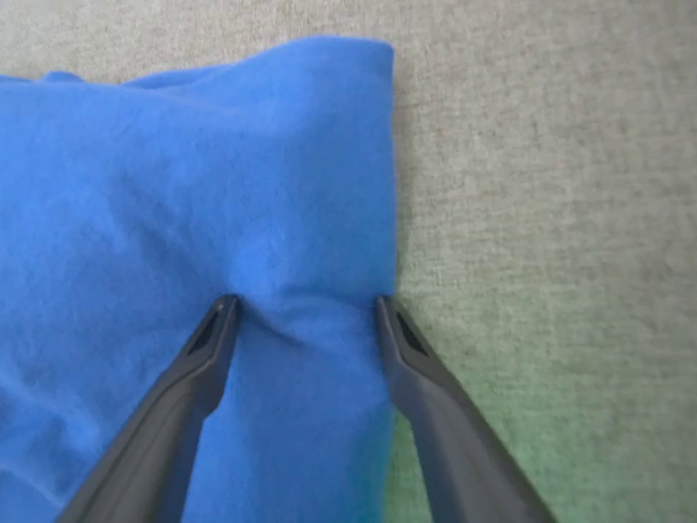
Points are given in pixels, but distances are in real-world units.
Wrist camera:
* **Euclidean distance pixel [168, 239] to pixel [653, 472]:** 134 millimetres
* **pixel [610, 147]–pixel [648, 46] distance:** 34 millimetres
* **range pixel [494, 133] to pixel [664, 343]:** 68 millimetres
